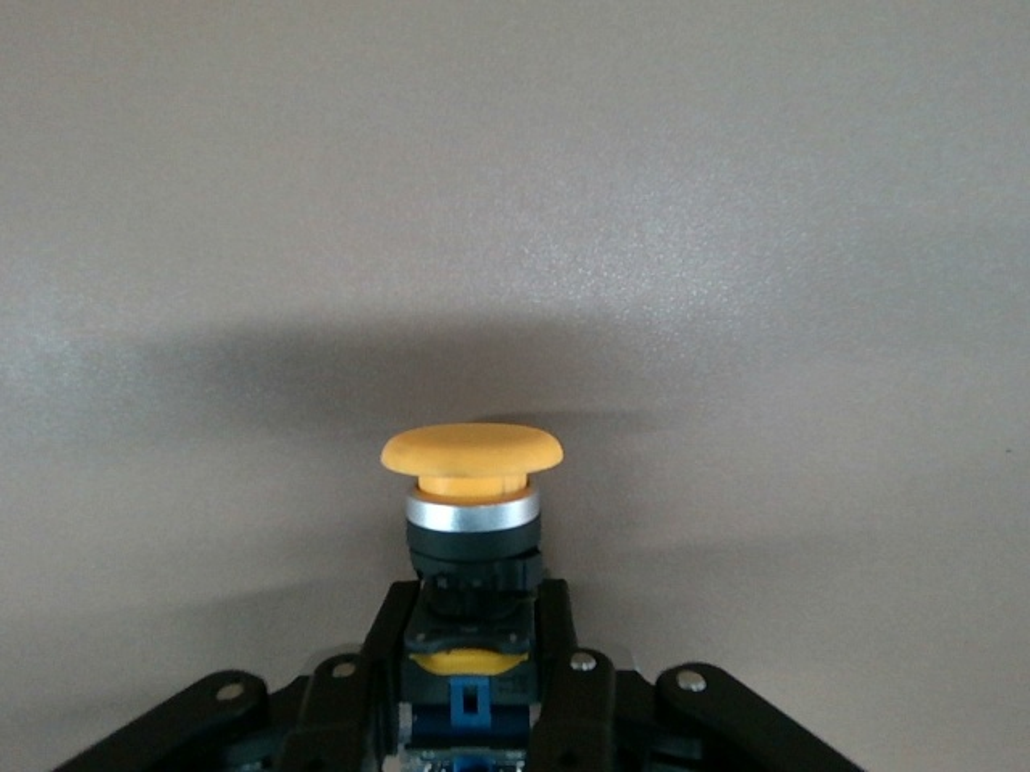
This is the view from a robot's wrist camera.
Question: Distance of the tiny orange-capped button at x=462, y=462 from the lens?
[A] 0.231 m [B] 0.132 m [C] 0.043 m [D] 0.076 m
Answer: B

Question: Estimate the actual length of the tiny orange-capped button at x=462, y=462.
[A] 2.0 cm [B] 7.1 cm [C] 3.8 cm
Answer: C

